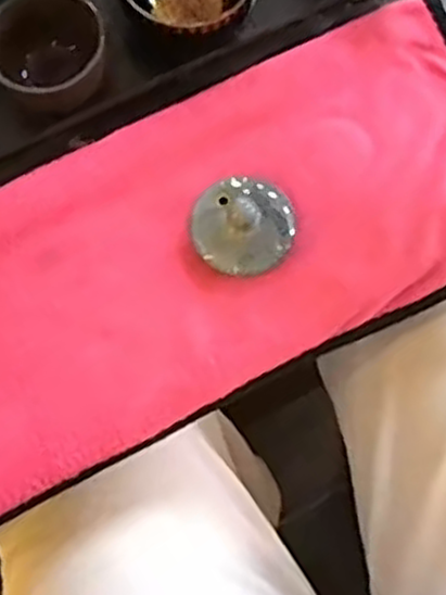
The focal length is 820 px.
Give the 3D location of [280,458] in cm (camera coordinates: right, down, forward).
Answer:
(5.4, 14.9, 80.0)

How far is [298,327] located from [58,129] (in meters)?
0.175

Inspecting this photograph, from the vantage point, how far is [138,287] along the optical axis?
391 millimetres

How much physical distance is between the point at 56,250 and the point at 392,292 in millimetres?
163

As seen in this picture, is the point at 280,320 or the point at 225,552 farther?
the point at 225,552

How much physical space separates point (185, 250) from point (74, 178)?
0.068 metres

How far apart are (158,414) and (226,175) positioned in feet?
0.388

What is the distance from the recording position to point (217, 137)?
40.6 centimetres

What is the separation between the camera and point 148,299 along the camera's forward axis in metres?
0.390

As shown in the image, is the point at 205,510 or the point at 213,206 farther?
the point at 205,510

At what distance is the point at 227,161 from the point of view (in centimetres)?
40.4

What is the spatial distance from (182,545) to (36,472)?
0.106 m

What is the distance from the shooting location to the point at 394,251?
39.9 cm

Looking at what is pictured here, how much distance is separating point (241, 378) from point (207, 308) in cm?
3.5

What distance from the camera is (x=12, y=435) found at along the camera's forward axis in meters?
0.382

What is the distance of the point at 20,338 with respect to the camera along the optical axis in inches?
15.36

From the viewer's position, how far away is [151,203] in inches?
15.68

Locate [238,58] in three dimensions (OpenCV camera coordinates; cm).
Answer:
(0.9, -13.6, 45.5)

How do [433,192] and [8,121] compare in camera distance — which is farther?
[8,121]

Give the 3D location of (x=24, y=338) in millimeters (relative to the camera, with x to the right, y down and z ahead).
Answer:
(-93, 18, 390)

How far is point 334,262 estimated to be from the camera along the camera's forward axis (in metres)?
0.398
